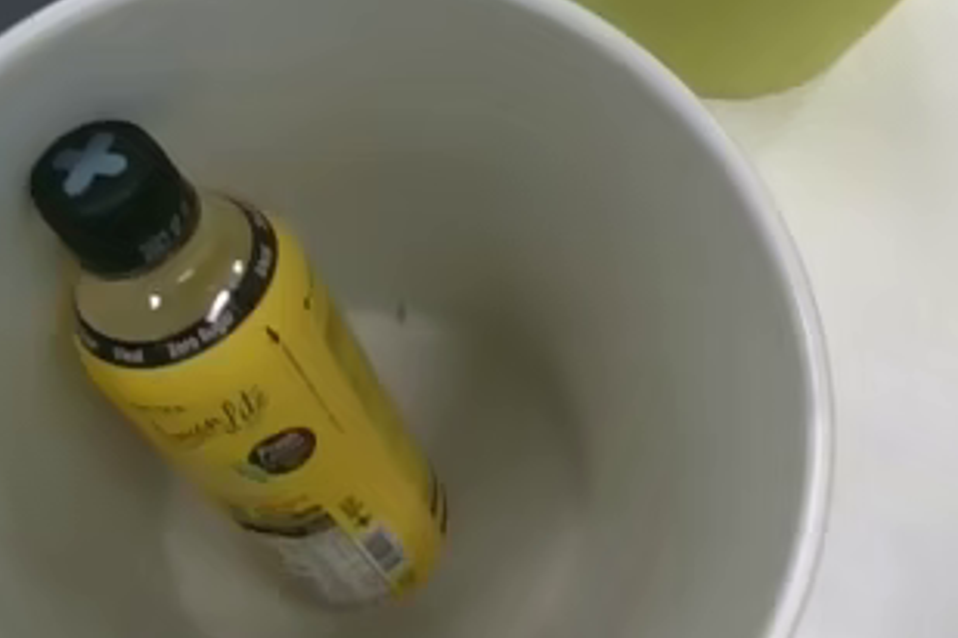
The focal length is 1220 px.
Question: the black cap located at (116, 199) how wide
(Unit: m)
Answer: 0.028

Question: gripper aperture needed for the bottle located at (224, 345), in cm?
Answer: 5.8

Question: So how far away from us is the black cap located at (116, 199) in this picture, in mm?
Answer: 266

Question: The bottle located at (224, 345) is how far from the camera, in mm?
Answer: 290

